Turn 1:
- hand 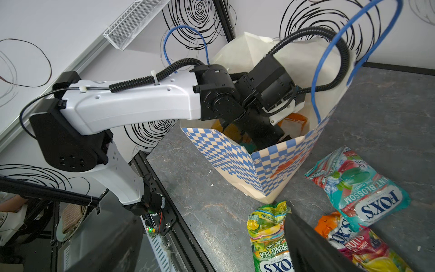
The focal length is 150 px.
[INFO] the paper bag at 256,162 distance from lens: 21.4 centimetres
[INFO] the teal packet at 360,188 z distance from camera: 30.7 centimetres
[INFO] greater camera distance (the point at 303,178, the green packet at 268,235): The point at 303,178
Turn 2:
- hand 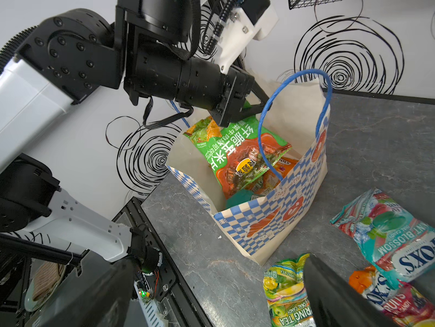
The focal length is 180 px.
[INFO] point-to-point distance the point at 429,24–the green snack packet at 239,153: 52.6 centimetres
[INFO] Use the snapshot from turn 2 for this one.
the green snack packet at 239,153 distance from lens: 26.9 centimetres
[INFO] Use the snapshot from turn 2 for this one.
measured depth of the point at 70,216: 33.0 centimetres
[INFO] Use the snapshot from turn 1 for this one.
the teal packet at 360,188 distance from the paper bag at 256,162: 26.3 centimetres
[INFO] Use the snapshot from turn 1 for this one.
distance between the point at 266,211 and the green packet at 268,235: 4.7 centimetres
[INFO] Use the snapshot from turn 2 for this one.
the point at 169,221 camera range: 61.8 centimetres
